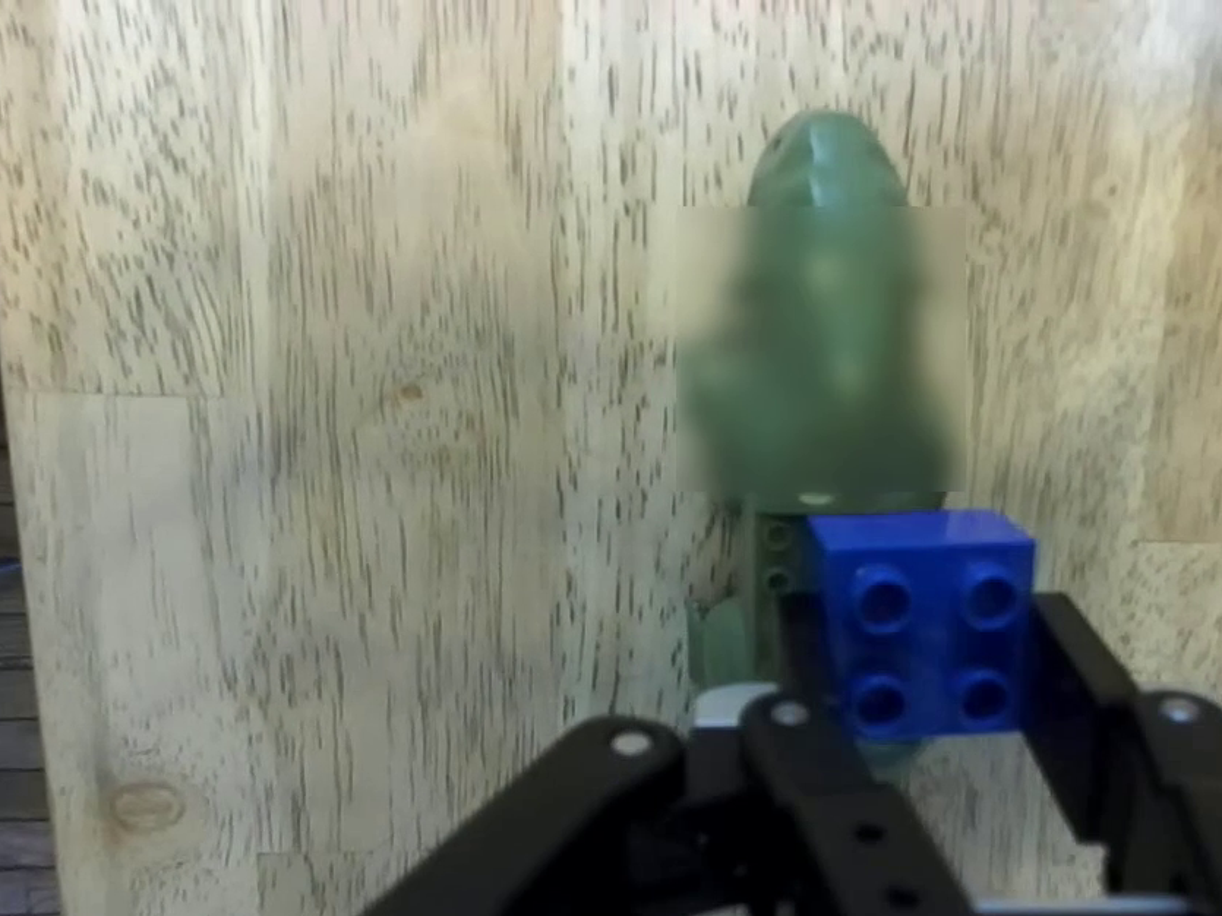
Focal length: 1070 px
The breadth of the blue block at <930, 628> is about 31 millimetres.
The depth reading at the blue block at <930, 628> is 159 millimetres.
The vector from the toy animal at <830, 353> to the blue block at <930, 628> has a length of 46 millimetres.
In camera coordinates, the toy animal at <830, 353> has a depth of 169 millimetres.
